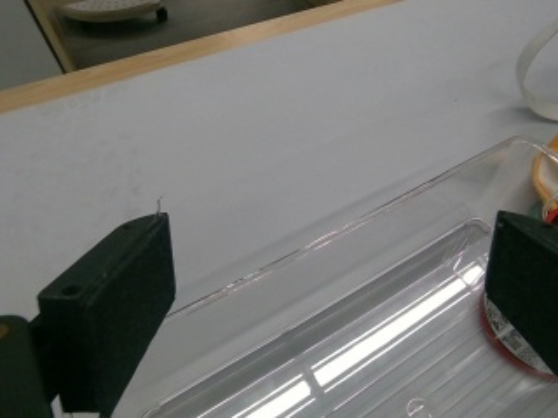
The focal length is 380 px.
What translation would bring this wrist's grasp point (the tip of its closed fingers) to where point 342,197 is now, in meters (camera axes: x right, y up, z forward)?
(0.036, 0.016, 0.173)

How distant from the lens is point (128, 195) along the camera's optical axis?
11.65 inches

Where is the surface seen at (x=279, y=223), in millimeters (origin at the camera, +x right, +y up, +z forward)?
(1, -11, 273)

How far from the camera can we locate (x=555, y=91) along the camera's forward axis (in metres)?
0.36

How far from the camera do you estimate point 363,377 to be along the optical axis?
0.20 m

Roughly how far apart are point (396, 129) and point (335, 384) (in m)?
0.23

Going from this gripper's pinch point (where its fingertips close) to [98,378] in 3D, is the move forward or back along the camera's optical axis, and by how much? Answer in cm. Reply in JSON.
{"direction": "back", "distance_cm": 4.7}

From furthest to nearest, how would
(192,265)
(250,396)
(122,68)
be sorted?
(122,68) > (192,265) > (250,396)

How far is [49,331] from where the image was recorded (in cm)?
6.4

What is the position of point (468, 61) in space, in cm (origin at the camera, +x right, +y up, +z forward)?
(20.5, 15.9, 40.1)

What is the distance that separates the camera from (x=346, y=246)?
0.26 m

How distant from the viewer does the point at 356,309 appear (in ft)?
0.75

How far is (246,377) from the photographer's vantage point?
0.21 meters

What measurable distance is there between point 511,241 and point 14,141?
0.39 m

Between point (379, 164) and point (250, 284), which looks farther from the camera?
point (379, 164)

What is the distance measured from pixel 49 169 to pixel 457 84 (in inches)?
15.20

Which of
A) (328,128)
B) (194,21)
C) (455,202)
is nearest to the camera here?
(455,202)

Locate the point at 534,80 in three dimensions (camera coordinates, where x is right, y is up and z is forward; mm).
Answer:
(261, 131, 376)

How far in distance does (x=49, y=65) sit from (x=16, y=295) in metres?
1.28

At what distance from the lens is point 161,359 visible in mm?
215

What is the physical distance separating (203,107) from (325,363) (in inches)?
10.20

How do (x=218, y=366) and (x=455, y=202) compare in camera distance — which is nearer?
(x=218, y=366)

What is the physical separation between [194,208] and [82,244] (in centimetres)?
8.1

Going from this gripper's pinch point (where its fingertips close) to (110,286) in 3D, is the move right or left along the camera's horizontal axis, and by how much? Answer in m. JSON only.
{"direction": "left", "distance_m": 0.043}

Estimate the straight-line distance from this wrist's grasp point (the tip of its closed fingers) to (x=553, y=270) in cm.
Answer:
5.8

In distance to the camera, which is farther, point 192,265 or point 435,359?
point 192,265

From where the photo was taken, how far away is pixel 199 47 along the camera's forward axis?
460mm
